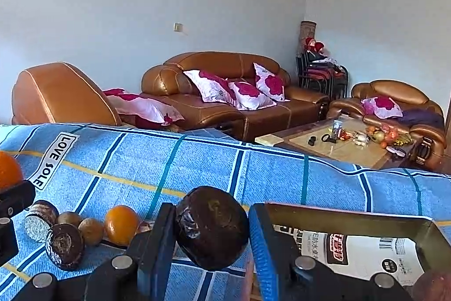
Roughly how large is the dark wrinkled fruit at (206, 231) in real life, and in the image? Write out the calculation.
Real size ≈ 3.2 cm
Edges: (185, 253), (237, 201)
Apparent size = sqrt((237 - 185)^2 + (253 - 201)^2) = 74 px
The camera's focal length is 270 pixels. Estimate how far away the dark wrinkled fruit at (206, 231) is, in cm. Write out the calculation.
Distance from the camera = focal length * real size / apparent size = 270 * 3.2 / 74 = 11.7 cm
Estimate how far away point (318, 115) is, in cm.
308.9
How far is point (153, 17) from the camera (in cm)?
238.1
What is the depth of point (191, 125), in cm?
187.3
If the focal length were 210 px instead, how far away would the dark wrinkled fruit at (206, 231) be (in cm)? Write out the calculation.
Distance from the camera = focal length * real size / apparent size = 210 * 3.2 / 74 = 9.1 cm
